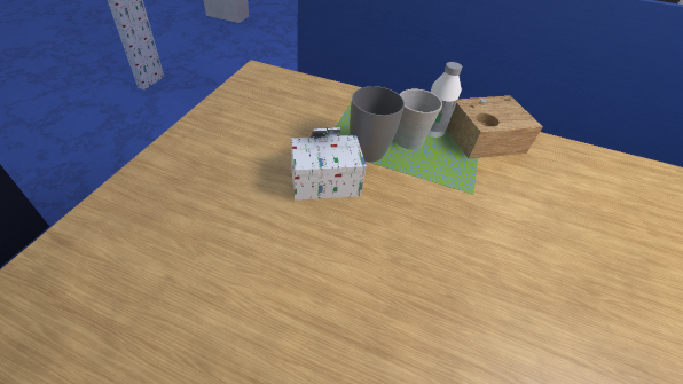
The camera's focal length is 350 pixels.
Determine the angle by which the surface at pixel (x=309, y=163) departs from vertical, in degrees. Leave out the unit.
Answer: 89
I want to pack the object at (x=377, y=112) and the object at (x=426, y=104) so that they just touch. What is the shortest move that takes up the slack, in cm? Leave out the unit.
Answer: 1.1
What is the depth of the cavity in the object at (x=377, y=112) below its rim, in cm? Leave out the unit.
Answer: 12.0
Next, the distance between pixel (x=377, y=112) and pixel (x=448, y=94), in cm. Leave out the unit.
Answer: 14.3
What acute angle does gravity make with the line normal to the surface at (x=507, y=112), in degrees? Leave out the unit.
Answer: 0
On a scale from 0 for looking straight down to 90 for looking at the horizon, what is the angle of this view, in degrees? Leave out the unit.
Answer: 42
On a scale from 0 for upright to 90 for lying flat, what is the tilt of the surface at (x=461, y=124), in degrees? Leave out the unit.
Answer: 0
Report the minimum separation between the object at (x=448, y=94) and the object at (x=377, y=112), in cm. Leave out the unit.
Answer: 9.9
